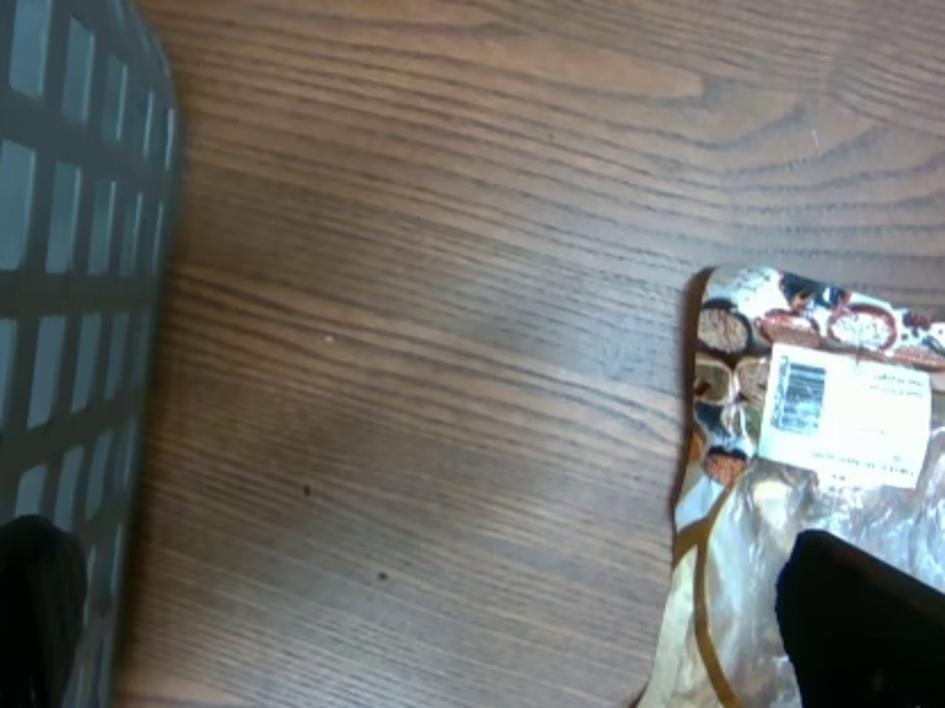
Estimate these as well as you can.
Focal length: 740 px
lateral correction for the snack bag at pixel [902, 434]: right
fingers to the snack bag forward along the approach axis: 12.9 centimeters
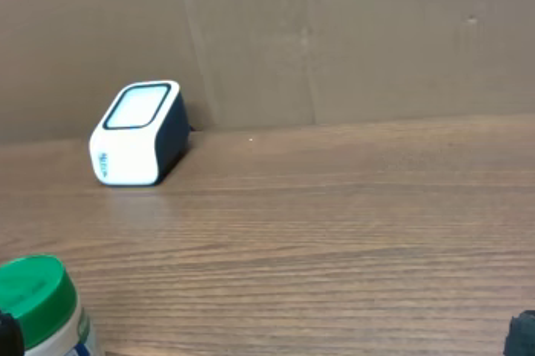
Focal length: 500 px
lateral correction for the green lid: left
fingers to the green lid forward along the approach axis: 16.4 centimeters
